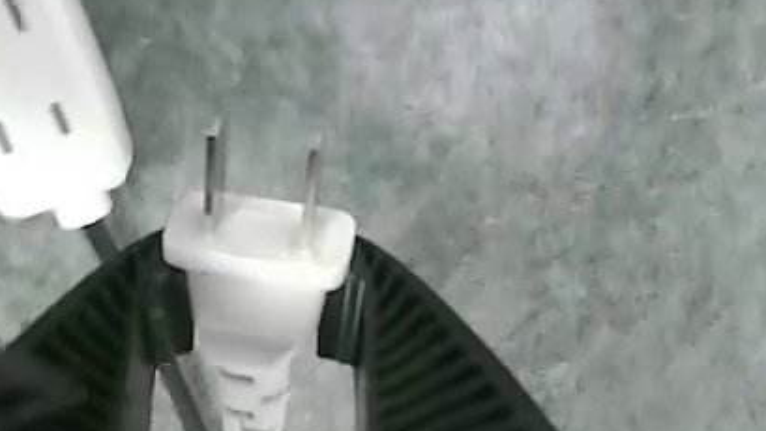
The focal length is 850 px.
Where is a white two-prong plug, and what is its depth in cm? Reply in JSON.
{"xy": [263, 261], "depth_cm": 11.9}
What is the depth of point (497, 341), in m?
0.23
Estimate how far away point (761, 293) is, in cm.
23.3
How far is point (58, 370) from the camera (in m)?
0.10
